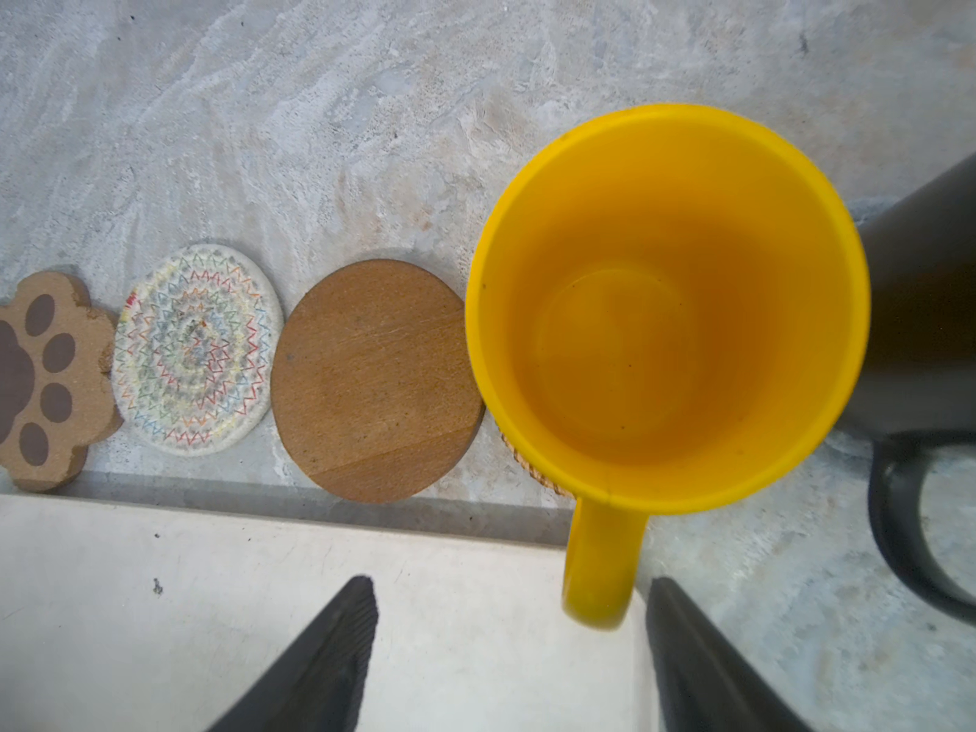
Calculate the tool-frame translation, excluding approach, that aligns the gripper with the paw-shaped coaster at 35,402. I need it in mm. 269 mm to the left, then 36 mm down
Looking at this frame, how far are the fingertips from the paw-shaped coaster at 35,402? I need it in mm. 307 mm
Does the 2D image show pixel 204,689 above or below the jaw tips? Below
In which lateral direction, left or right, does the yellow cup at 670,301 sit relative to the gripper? Right
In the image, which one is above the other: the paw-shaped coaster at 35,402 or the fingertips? The paw-shaped coaster at 35,402
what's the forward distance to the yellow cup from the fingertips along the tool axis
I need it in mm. 100 mm
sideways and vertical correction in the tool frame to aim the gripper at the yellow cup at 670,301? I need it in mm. 68 mm to the right, then 33 mm up
